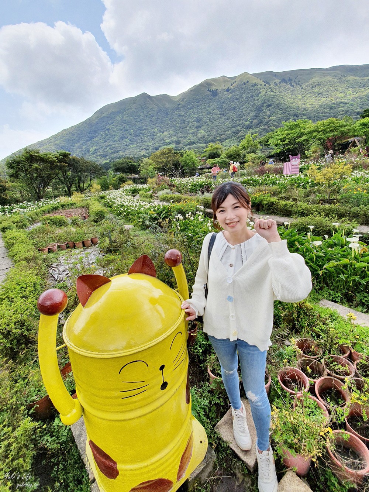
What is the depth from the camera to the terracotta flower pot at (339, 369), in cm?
183.4
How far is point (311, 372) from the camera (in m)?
1.941
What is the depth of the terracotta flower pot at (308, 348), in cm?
208.4
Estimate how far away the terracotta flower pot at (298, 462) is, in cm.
132.9
